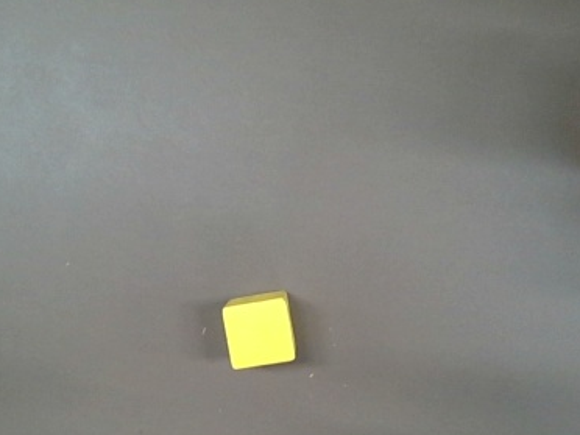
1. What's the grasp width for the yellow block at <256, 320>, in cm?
5.1
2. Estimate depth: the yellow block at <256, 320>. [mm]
465
